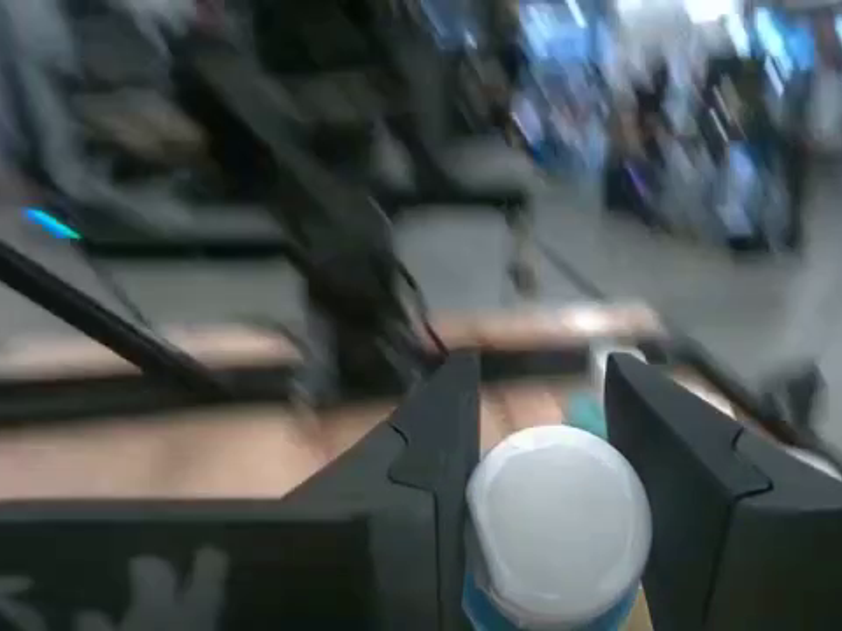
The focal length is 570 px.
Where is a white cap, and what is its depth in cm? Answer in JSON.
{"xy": [553, 489], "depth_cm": 7.4}
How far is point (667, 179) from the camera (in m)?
4.639
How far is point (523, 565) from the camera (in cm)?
6.8
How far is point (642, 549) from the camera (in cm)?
7.2
